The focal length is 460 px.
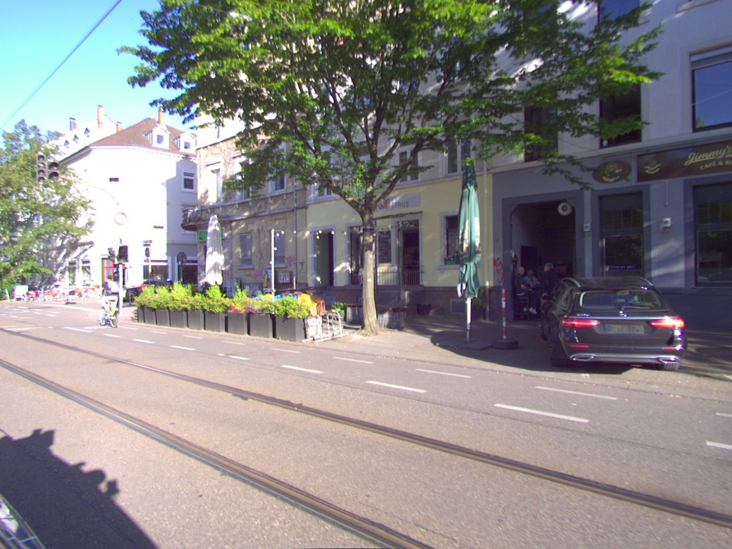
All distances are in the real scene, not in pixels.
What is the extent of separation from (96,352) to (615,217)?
13415mm

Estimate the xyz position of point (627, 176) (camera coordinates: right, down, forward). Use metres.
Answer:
(5.67, -2.07, 10.08)

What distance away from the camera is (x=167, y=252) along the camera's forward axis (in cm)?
3859

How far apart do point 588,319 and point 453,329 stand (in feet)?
18.5

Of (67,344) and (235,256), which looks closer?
(67,344)

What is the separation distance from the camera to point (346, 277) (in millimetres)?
18944

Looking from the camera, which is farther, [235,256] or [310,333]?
[235,256]

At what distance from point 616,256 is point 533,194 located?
3105mm

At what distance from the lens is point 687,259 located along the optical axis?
11.6 metres

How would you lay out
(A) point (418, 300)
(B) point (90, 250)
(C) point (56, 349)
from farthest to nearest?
(B) point (90, 250) > (A) point (418, 300) > (C) point (56, 349)

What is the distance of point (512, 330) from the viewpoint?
12003 millimetres

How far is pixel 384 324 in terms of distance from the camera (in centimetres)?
1283

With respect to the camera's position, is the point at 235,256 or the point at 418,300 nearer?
the point at 418,300

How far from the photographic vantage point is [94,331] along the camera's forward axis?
537 inches

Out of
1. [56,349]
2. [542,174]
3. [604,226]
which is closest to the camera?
[56,349]

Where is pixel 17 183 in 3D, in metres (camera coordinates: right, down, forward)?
(-24.10, -6.14, 30.84)

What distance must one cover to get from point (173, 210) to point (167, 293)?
26157mm

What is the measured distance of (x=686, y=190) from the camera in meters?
11.6

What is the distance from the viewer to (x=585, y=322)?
695 cm

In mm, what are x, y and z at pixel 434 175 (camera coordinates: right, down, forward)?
(2423, -3407, 16250)

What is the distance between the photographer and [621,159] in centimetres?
1248

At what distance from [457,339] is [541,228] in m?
8.35

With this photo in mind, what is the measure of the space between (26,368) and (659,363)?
34.8ft
